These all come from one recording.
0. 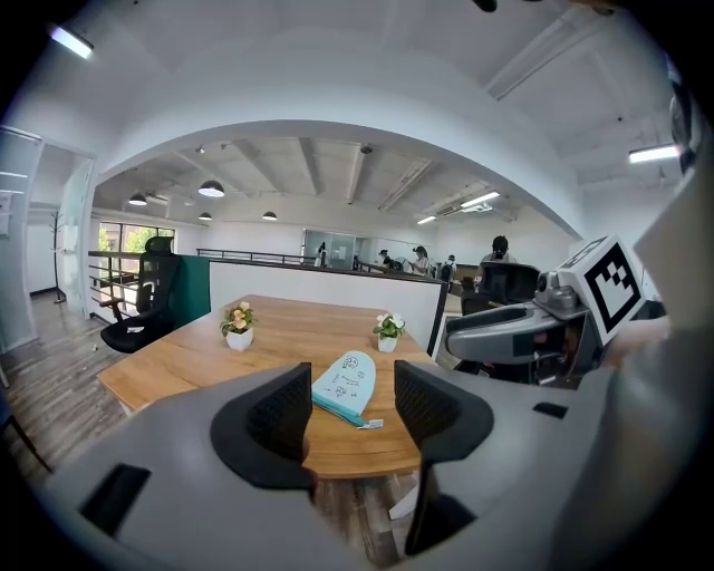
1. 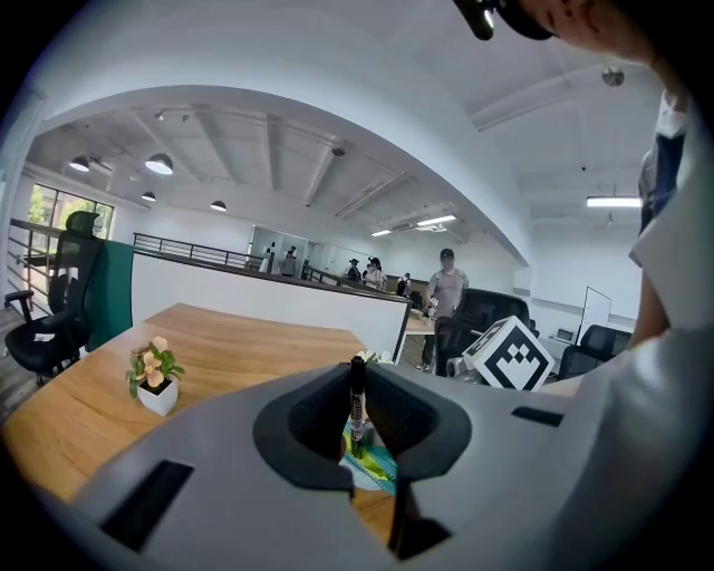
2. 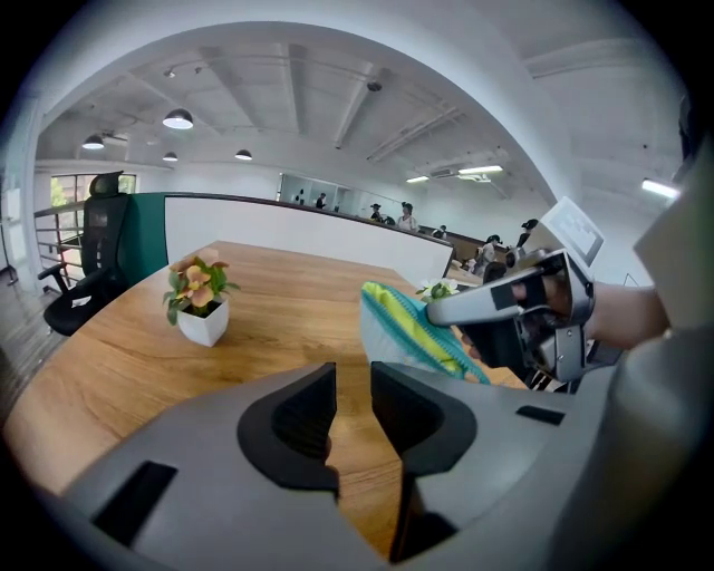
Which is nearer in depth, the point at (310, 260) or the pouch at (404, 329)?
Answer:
The pouch at (404, 329)
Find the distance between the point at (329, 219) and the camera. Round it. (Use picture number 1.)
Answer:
5.4 m
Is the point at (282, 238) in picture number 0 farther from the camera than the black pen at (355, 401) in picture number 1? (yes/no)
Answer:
Yes
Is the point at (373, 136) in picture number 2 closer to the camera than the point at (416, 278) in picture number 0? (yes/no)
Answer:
No
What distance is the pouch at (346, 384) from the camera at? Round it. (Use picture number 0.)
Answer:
0.4 m
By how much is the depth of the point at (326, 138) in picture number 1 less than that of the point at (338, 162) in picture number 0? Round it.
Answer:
1.4 m
